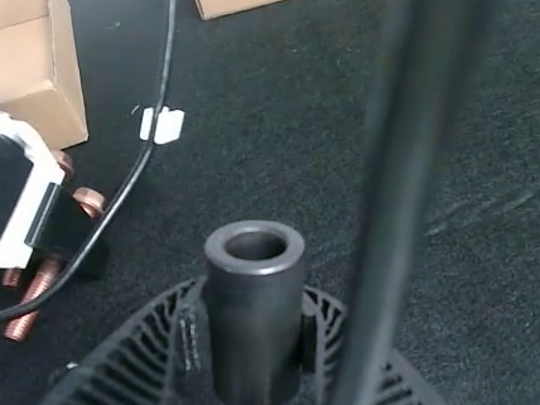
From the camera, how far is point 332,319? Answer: I'd say 4.6 in.
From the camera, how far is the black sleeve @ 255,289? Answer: I'd say 4.0 in.
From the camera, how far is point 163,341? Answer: I'd say 4.1 in.
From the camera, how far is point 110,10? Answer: I'd say 15.8 in.
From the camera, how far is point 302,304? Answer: I'd say 4.5 in.
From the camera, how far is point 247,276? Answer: I'd say 4.0 in.
